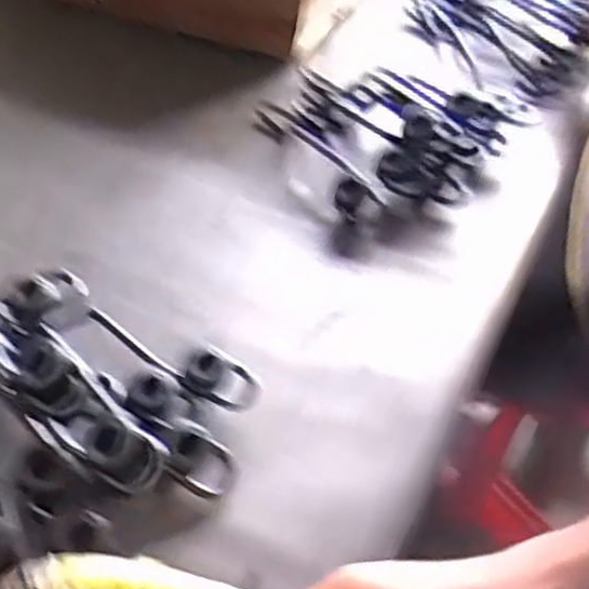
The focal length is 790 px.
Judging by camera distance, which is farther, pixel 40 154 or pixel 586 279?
pixel 586 279

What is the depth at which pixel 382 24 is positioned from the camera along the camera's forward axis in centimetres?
96.0

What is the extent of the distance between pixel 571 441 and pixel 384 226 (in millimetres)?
886

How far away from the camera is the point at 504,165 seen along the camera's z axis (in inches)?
28.74

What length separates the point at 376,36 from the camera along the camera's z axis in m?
0.947

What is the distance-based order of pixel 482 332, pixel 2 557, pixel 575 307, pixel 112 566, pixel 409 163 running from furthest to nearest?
pixel 575 307 → pixel 409 163 → pixel 482 332 → pixel 2 557 → pixel 112 566

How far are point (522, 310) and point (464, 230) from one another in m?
0.266

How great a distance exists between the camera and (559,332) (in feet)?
3.005

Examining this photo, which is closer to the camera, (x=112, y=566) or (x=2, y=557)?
(x=112, y=566)

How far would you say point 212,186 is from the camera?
701 millimetres

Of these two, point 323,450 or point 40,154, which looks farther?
point 40,154

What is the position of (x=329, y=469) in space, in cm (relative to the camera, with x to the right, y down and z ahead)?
(2.1, 10.9, 48.6)

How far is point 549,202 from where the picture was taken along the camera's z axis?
0.733 meters

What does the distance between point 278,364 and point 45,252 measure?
209 millimetres

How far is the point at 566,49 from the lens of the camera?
3.095ft

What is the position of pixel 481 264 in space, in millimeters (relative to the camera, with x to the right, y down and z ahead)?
(152, -23, 664)

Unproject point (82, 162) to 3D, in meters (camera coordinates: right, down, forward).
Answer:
(-0.184, -0.112, 0.695)

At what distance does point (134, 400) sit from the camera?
18.95 inches

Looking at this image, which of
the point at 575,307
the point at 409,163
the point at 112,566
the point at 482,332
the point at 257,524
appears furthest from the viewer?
the point at 575,307

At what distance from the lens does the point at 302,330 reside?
586 millimetres

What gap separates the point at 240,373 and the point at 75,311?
0.384 feet

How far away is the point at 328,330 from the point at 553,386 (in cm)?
48.8

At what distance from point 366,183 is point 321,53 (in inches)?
11.73
